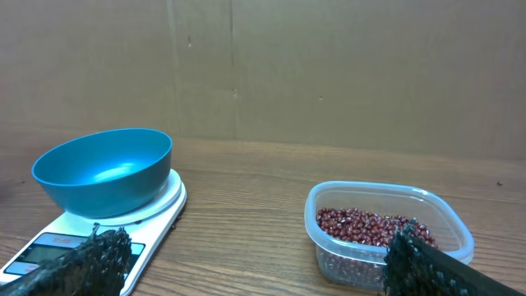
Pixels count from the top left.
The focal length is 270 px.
Input: Robot, how far forward along the gripper's axis is the white scale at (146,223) from your fingertips? Reply in plain English.
Output: About 20.1 cm, forward only.
Input: Robot, how far forward along the gripper's axis is the blue bowl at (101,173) from your fingertips? Reply in plain English.
Output: About 28.5 cm, forward only.
Input: In which direction and by how much should the end effector translate sideways to align with the blue bowl? Reply in plain English.
Output: That's 25.0 cm left.
Input: Looking at the image, how far left or right of the fingertips is the white scale? Reply in plain English.
Output: Looks like 15.0 cm left.
